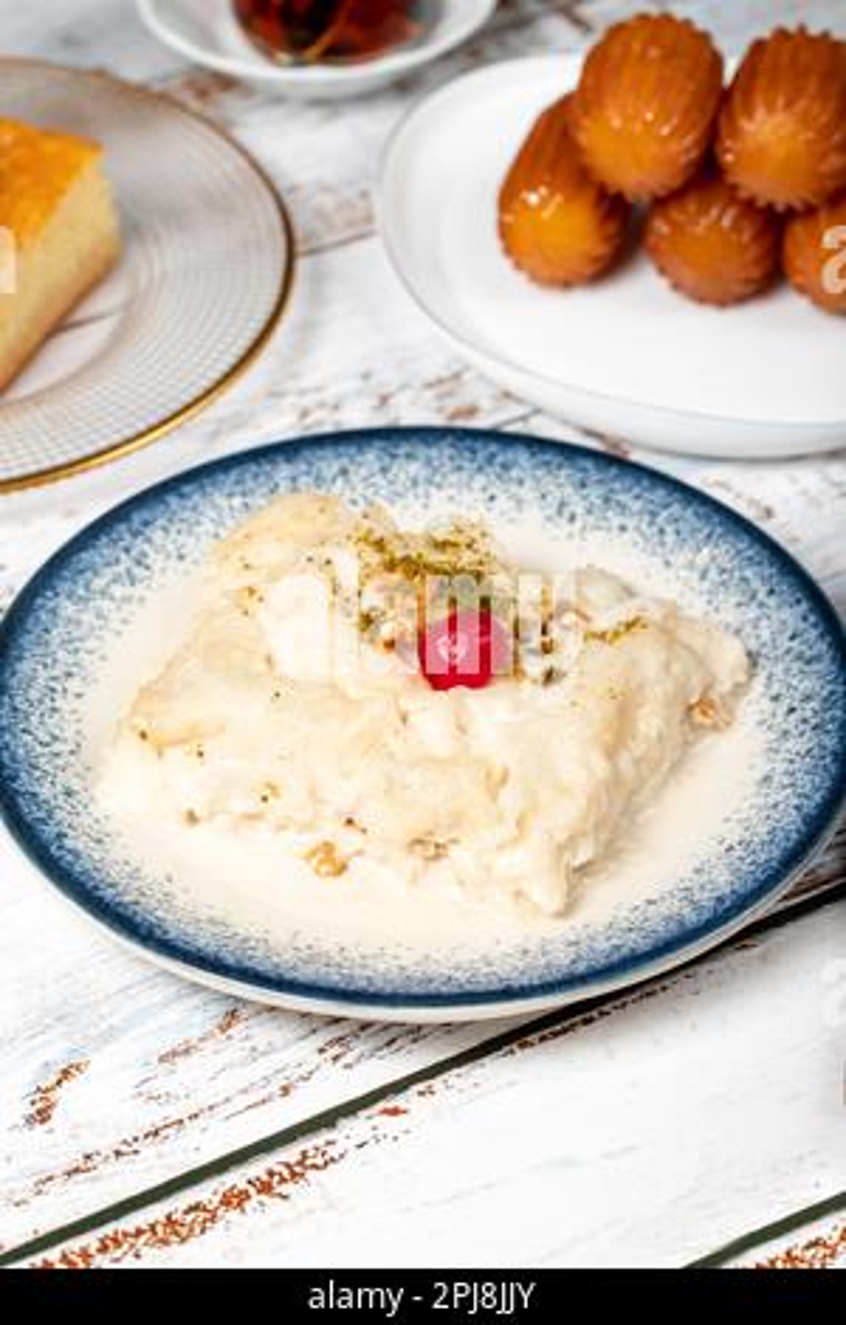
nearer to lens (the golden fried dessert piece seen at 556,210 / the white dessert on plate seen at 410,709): The white dessert on plate.
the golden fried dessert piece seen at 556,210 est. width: 35 mm.
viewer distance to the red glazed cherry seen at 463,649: 684 mm.
